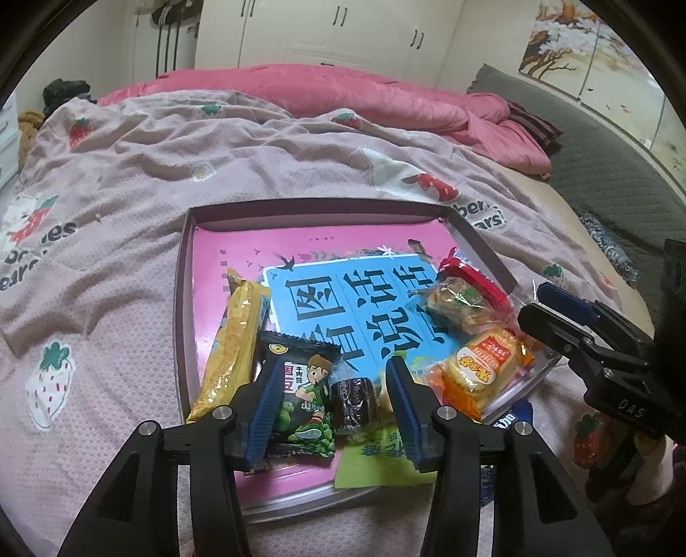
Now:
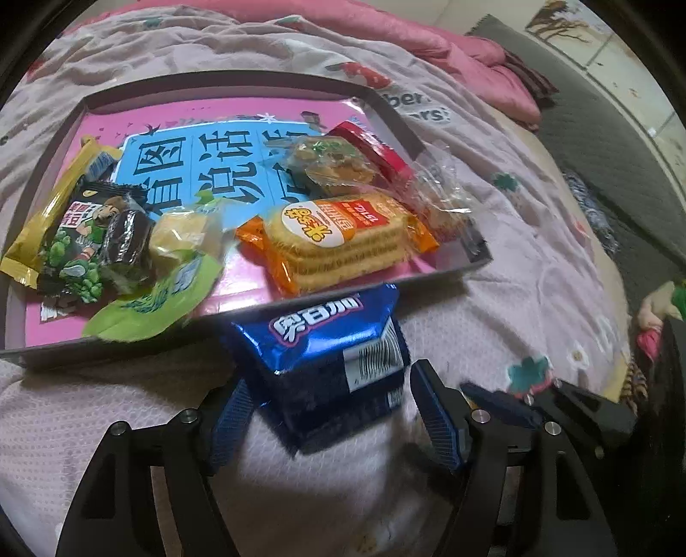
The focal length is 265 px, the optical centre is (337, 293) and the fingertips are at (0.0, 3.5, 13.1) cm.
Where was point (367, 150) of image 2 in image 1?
[478, 286]
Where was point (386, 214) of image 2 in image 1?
[507, 346]
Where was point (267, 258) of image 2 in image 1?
[451, 396]
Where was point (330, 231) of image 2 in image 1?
[489, 372]
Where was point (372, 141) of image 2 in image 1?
[479, 276]
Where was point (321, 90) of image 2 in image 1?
[415, 214]
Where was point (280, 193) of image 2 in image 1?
[430, 335]
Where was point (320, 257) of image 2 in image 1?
[485, 390]
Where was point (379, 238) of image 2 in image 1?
[508, 366]
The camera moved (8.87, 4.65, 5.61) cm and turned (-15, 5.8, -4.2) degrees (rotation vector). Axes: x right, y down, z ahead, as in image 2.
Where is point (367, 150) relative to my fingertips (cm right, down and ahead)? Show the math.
Same point in image 1: (478, 286)
Lens distortion: too large to triangulate
Estimated depth: about 17.1 cm
Right of the camera: about 2.2 cm
Down from the camera: about -10.4 cm
From the fingertips = (right, down, depth) - fingertips = (2.2, -10.4, 17.1) - (0.0, 3.5, 13.1) = (2.2, -13.9, 4.0) cm
If I closed now, would that point be between the fingertips? no
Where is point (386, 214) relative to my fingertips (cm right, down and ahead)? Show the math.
Same point in image 1: (507, 346)
Lens distortion: too large to triangulate
Estimated depth: about 14.3 cm
Right of the camera: about 2.8 cm
Down from the camera: about -4.4 cm
From the fingertips = (right, down, depth) - fingertips = (2.8, -4.4, 14.3) - (0.0, 3.5, 13.1) = (2.8, -7.9, 1.2) cm
If I closed now, would that point be between the fingertips? no
